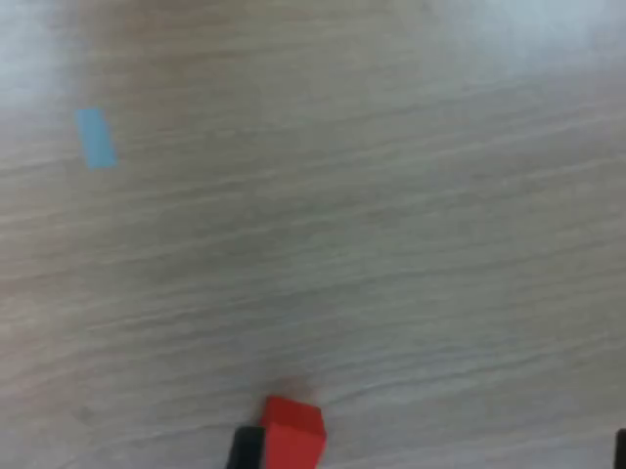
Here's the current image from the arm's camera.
[request] Please work out how wide the light blue strip at pixel (x=99, y=149) is.
[reply] 1.1 centimetres
[request] The length of the light blue strip at pixel (x=99, y=149) is what?
[reply] 2.4 centimetres
